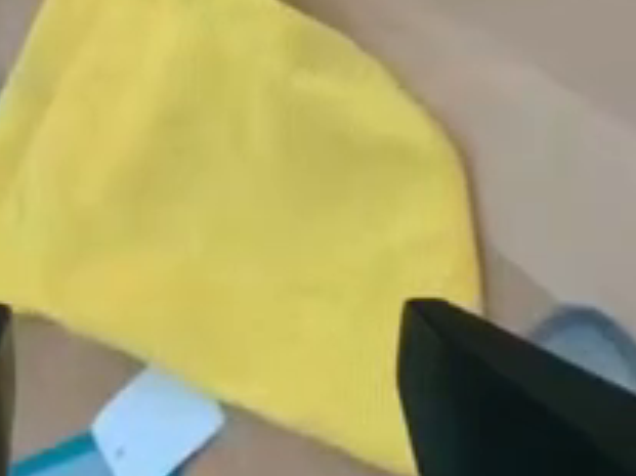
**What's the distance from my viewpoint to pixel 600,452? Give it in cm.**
7.6 cm

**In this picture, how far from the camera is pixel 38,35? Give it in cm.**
41.3 cm

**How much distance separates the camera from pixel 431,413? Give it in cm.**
10.3 cm

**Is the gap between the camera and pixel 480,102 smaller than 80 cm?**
yes

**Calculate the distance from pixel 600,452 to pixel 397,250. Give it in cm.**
23.3 cm

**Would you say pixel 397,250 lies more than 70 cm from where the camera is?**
no

